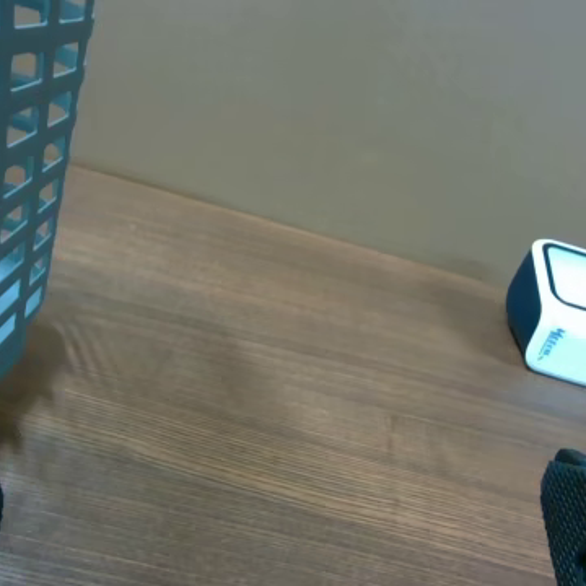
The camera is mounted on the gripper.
Do you know how far the fingertips are from the white barcode scanner near <572, 326>, in cm? Number only. 44.3
